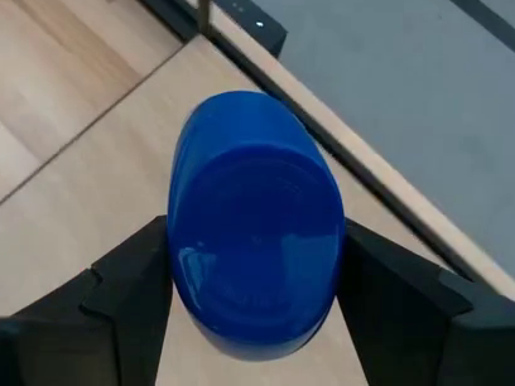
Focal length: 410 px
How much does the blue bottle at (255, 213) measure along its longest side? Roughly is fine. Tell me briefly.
Somewhere around 6 cm.
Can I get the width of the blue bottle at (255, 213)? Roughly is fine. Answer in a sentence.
It measures about 4 cm.
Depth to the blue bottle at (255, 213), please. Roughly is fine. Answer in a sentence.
That's 9 cm.
